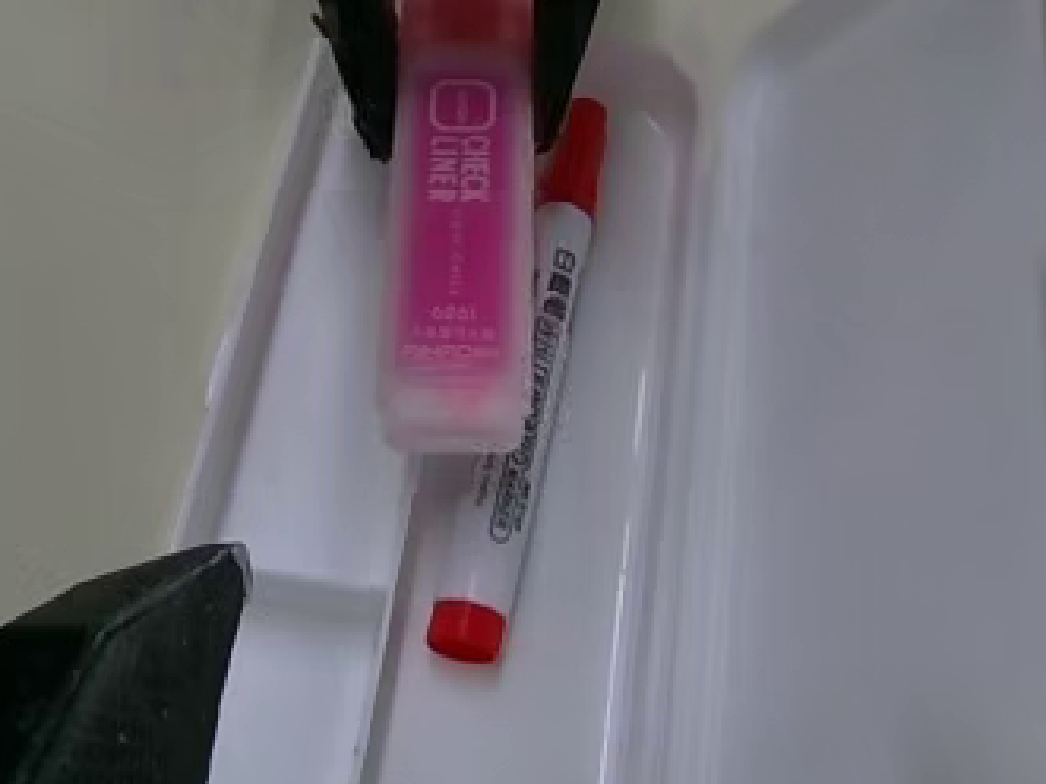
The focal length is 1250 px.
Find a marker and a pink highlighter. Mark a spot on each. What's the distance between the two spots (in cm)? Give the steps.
Marker: at (497, 507), depth ≈ 25.1 cm
Pink highlighter: at (462, 172), depth ≈ 22.5 cm
Difference in the image plane ≈ 6.2 cm
Depth difference = 25.1 − 22.5 = 2.6 cm
Distance = √(difference in the image plane² + depth difference²) = √(6.2² + 2.6²) = 6.7 cm
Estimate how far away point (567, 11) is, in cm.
22.1
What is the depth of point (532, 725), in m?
0.239
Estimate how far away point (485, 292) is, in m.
0.220
